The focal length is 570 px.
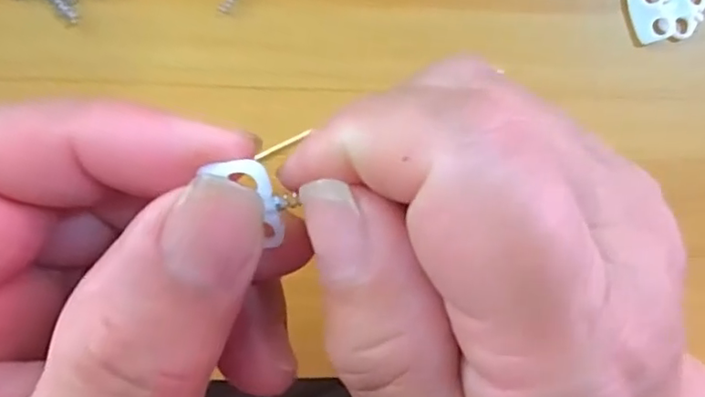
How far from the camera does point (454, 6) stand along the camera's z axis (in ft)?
0.57

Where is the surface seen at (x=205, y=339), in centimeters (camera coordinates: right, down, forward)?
(-2.2, 2.2, 9.4)

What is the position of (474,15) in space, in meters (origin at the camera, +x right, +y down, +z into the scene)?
(0.039, -0.057, 0.173)

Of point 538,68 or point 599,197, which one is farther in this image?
point 538,68

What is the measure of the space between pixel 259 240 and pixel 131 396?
29mm

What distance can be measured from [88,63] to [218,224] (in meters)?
0.11

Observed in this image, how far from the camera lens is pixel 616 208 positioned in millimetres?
89

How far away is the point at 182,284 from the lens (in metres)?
0.09

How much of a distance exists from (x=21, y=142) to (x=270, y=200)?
36 millimetres

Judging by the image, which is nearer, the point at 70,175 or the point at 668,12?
the point at 70,175

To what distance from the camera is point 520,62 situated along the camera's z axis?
0.18m

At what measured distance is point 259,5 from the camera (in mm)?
175

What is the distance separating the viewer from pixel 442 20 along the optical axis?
174 millimetres

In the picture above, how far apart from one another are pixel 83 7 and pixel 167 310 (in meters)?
0.12

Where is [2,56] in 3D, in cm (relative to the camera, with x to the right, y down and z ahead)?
(-9.9, -4.2, 18.0)

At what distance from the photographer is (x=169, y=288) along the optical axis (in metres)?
0.09

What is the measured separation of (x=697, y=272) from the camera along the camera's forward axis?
0.19 metres

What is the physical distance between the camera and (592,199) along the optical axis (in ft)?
0.29

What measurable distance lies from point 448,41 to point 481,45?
0.034 ft

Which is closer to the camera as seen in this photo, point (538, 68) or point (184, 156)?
point (184, 156)

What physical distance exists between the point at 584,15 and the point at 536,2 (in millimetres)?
16
